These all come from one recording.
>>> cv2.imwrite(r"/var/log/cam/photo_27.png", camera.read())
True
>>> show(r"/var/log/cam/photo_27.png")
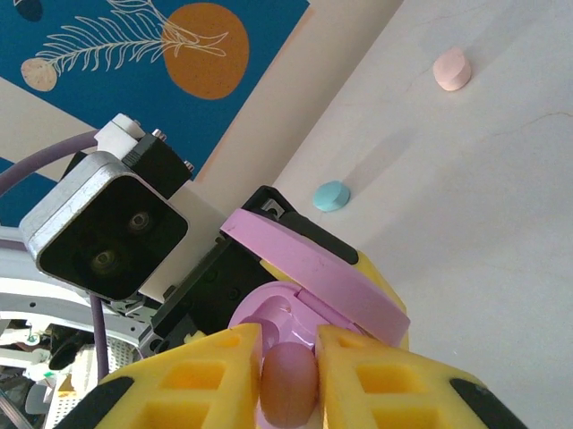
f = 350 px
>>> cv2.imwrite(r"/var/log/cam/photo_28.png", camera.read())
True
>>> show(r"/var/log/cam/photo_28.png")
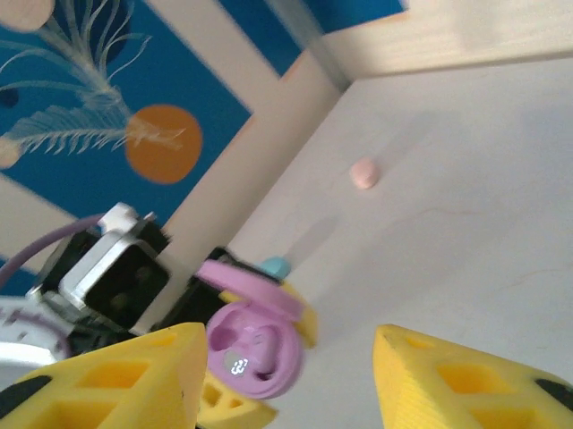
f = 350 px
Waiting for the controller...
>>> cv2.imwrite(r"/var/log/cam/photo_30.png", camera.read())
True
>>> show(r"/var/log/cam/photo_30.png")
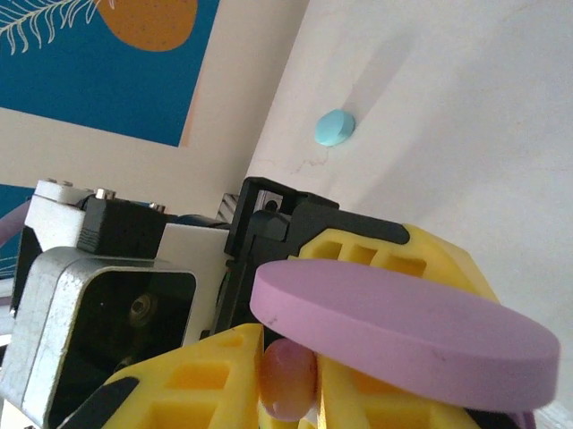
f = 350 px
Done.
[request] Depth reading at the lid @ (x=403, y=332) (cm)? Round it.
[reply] Around 5 cm.
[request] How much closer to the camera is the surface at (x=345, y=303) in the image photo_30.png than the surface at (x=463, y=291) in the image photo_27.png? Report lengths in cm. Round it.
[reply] 27 cm.
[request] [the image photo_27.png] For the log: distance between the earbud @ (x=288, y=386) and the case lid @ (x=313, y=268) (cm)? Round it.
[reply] Around 3 cm.
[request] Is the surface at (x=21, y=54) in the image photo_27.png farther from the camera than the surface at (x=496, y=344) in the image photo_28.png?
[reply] Yep.
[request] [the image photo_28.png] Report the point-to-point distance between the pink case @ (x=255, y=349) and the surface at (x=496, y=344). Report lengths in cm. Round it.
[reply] Around 30 cm.
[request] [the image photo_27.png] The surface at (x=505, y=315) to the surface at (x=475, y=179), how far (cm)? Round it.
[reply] Around 15 cm.
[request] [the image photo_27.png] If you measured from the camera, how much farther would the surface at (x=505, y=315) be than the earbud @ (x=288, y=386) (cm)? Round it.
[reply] Around 22 cm.
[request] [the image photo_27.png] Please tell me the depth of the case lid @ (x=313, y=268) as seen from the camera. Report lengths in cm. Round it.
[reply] Around 8 cm.
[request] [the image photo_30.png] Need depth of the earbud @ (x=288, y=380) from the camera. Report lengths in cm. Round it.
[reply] Around 8 cm.
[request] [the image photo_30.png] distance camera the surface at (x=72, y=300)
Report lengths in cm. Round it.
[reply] Around 8 cm.
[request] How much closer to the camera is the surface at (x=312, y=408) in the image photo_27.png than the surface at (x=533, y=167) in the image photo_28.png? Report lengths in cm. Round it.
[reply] 36 cm.
